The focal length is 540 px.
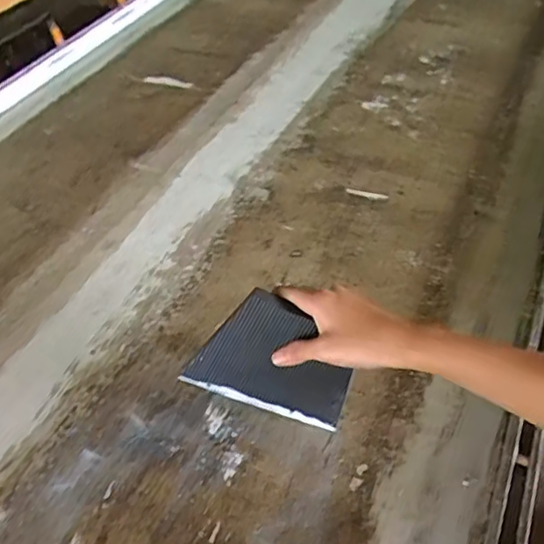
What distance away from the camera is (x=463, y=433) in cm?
49.6

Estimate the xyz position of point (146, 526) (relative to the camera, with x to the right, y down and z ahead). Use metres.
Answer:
(-0.108, 0.220, 0.470)

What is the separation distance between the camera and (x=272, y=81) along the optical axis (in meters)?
1.003

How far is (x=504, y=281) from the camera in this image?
60.8 cm

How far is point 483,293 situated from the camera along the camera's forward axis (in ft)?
1.995

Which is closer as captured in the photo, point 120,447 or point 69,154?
point 120,447

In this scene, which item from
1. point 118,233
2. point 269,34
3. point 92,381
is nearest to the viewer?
point 92,381

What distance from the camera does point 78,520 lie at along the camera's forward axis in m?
0.479

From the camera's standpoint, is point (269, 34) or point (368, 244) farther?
point (269, 34)

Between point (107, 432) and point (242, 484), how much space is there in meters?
0.150

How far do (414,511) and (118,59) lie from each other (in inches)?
44.61

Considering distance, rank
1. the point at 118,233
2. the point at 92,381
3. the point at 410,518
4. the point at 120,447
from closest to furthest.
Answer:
the point at 410,518, the point at 120,447, the point at 92,381, the point at 118,233

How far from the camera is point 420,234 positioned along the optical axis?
2.229 feet

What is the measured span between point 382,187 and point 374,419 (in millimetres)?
349

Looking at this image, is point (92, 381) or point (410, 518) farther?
point (92, 381)

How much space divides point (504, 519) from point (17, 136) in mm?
927

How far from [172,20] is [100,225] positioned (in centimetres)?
74.3

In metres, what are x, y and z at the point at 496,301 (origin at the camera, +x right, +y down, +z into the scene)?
(0.248, 0.032, 0.601)

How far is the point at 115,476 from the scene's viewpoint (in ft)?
1.650

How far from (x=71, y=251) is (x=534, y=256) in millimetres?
585

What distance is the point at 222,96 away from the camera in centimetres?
100.2

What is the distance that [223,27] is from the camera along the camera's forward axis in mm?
1271

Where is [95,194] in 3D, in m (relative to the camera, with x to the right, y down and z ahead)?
(-0.261, -0.115, 0.803)
